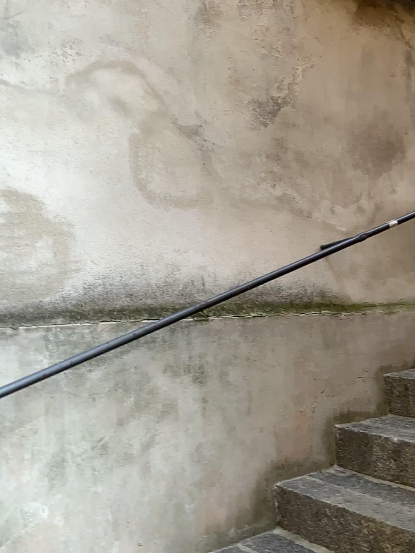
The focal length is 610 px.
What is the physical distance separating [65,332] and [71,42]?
100cm

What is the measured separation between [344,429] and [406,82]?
1.78m

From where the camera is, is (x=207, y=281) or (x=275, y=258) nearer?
(x=207, y=281)

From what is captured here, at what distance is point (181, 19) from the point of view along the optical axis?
2356 mm

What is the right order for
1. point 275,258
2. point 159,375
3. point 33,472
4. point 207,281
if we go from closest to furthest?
point 33,472, point 159,375, point 207,281, point 275,258

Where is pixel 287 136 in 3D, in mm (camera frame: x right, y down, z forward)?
(341, -599, 2574)

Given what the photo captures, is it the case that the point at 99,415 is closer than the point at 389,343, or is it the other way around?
the point at 99,415

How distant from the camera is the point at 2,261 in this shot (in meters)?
1.85

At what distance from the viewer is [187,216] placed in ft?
7.39

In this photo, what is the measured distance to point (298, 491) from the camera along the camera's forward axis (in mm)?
2100

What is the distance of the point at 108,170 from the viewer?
6.93ft

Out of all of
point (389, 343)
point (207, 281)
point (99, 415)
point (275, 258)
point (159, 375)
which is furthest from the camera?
point (389, 343)

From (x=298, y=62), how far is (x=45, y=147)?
126 centimetres

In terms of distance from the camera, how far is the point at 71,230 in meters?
2.00

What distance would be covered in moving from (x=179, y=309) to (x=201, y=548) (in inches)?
31.3

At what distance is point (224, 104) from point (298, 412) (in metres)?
1.24

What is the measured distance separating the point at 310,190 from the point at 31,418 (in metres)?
1.46

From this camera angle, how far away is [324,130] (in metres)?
2.69

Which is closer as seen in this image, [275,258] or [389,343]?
[275,258]

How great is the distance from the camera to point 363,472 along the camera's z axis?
223 centimetres

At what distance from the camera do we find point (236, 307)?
7.28ft

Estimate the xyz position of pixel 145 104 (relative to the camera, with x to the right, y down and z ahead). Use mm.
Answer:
(-229, -631, 2231)

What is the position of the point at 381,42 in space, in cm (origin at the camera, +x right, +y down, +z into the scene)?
(86, -116, 294)
